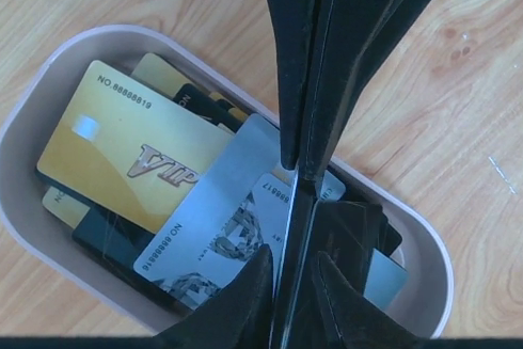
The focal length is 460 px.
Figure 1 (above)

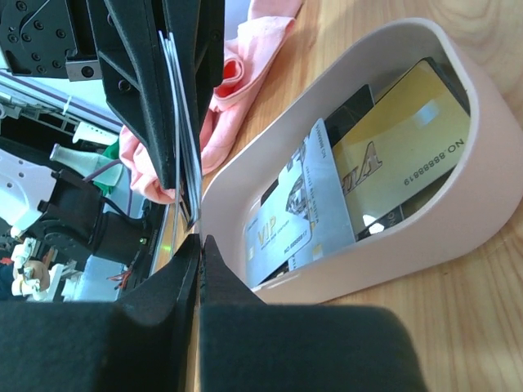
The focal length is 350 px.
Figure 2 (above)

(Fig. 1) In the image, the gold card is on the left.
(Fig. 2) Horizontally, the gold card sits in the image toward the right.
